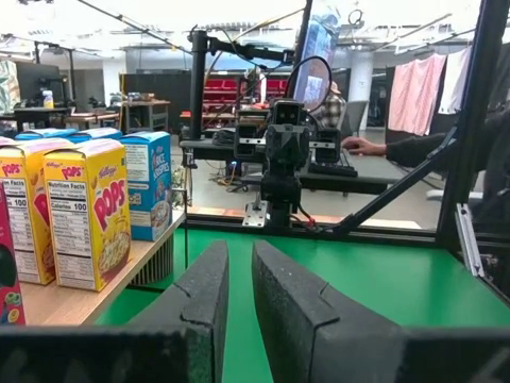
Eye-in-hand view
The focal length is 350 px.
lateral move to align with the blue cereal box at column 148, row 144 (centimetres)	8 to the left
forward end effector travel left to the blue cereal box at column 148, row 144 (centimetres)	26
